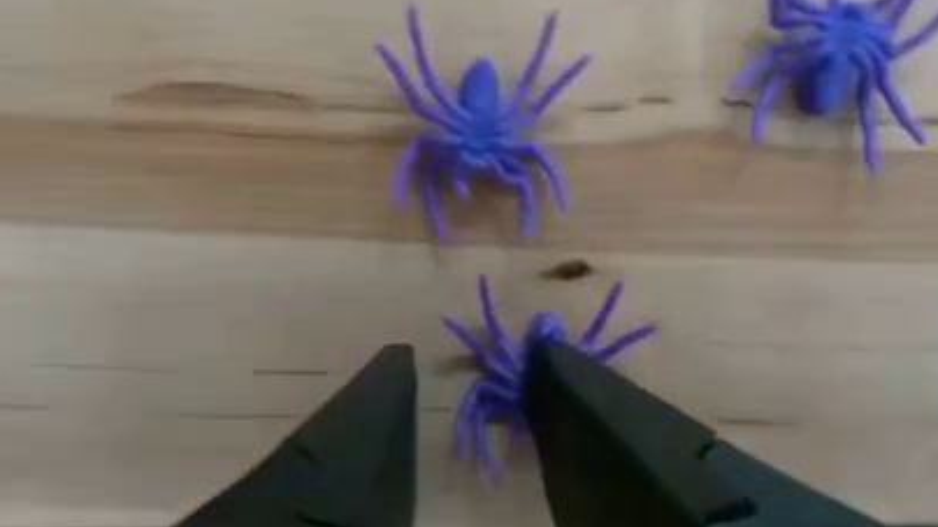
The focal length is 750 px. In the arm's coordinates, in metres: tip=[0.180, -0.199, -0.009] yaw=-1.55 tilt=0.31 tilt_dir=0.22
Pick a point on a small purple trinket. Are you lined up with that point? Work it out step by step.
Small purple trinket: pixel (491, 405)
Spot straight below the gripper: (487, 364)
Gap right in the picture ≈ 0.001 m
Gap up in the picture ≈ -0.007 m
Picture right, in the arm's axes = (cos(yaw), sin(yaw)) = (cos(-1.55), sin(-1.55)) = (0.021, -1.000)
Picture up, in the arm's axes = (-sin(yaw), cos(yaw)) = (1.000, 0.021)
Move = gap right · picture right + gap up · picture up = 0.001 · (0.021, -1.000) + (-0.007) · (1.000, 0.021) = (-0.007, -0.001) m
Target = tip + move = (0.180, -0.199) + (-0.007, -0.001) = (0.173, -0.200) m
Distance to move = √((-0.007)² + (-0.001)²) = 0.007 m
Lined up (within 0.02 m)? 0.007 < 0.02, so yes
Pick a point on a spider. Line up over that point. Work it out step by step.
Spider: pixel (837, 49)
Spot straight below the gripper: (487, 364)
Gap right in the picture ≈ 0.051 m
Gap up in the picture ≈ 0.047 m
Picture right, in the arm's axes = (cos(yaw), sin(yaw)) = (cos(-1.55), sin(-1.55)) = (0.021, -1.000)
Picture up, in the arm's axes = (-sin(yaw), cos(yaw)) = (1.000, 0.021)
Move = gap right · picture right + gap up · picture up = 0.051 · (0.021, -1.000) + 0.047 · (1.000, 0.021) = (0.048, -0.050) m
Target = tip + move = (0.180, -0.199) + (0.048, -0.050) = (0.228, -0.249) m
Distance to move = √(0.048² + (-0.050)²) = 0.069 m
Lined up before moving (within 0.02 m)? 0.069 ≥ 0.02, so no
